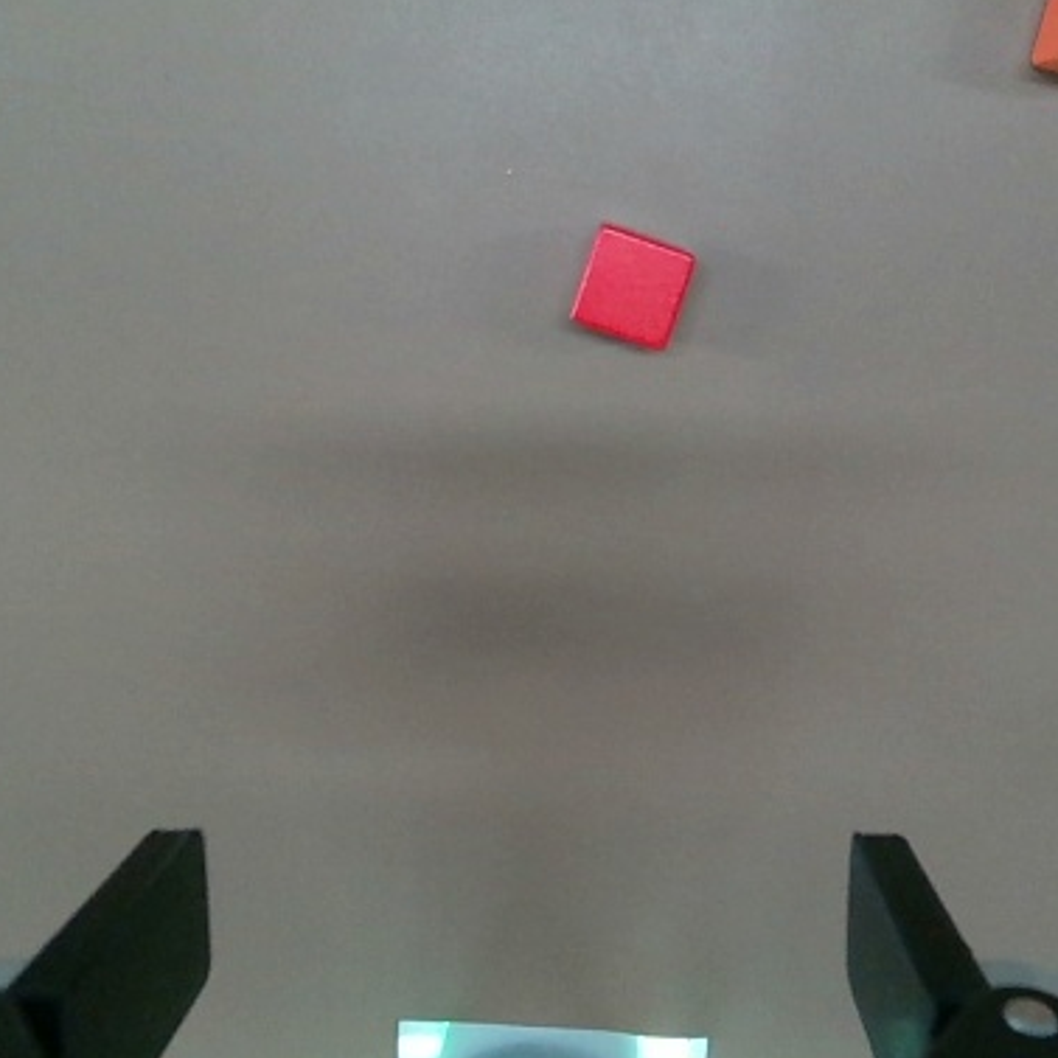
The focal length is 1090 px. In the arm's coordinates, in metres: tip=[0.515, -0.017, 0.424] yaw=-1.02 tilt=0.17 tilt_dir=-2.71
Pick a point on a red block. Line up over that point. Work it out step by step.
Red block: pixel (638, 276)
Going straight down, the gripper lands at: (597, 355)
Gap right in the image ≈ 0.023 m
Gap up in the image ≈ 0.045 m
Image right, in the arm's axes = (cos(yaw), sin(yaw)) = (cos(-1.02), sin(-1.02)) = (0.523, -0.852)
Image up, in the arm's axes = (-sin(yaw), cos(yaw)) = (0.852, 0.523)
Move = gap right × image right + gap up × image up = 0.023 × (0.523, -0.852) + 0.045 × (0.852, 0.523) = (0.050, 0.004) m
New position = tip + move = (0.515, -0.017) + (0.050, 0.004) = (0.565, -0.013) m
Length of the move = √(0.050² + 0.004²) = 0.050 m
Lined up before the move (within 0.02 m)? 0.050 ≥ 0.02, so no
